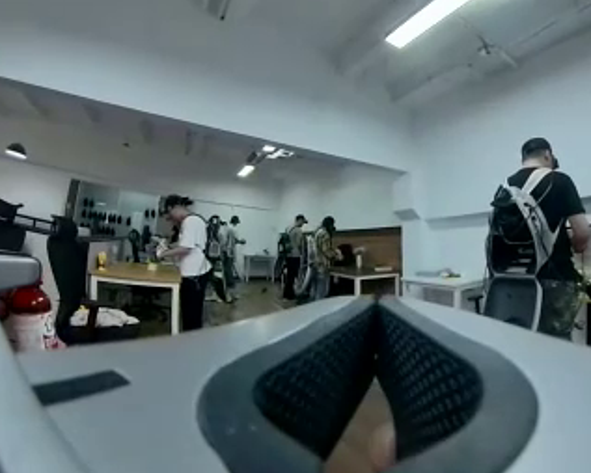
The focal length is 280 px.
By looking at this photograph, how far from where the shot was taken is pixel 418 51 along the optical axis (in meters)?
2.496

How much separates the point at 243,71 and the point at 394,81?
1.969 metres

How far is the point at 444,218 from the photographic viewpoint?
124.43 inches

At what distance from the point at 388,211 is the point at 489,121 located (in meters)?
2.137

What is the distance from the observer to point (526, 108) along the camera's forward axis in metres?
1.990

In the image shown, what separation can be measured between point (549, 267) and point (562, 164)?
5.235 feet

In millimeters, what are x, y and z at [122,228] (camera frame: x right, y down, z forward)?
(-3590, -27, 5851)

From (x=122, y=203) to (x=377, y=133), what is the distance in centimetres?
534.6

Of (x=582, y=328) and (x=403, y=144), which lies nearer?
(x=582, y=328)

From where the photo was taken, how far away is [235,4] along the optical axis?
2286 mm

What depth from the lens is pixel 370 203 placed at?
4.691 metres

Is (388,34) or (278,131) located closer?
(388,34)

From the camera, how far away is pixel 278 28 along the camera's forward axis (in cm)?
268.8

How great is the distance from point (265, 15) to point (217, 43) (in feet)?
2.021

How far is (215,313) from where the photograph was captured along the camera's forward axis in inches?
179.17

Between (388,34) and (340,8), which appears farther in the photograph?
(340,8)

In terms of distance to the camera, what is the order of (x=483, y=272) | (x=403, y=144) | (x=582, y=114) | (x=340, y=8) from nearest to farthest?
(x=582, y=114)
(x=340, y=8)
(x=483, y=272)
(x=403, y=144)

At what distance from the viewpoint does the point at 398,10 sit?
2012mm

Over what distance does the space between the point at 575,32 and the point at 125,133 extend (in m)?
7.495

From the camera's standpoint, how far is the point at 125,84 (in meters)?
2.277

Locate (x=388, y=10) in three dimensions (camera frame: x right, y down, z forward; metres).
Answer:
(0.806, -2.214, 2.084)

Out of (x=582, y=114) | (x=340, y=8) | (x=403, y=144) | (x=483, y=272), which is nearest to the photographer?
(x=582, y=114)

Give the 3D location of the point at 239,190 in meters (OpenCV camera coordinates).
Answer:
(-1.274, -0.988, 6.497)
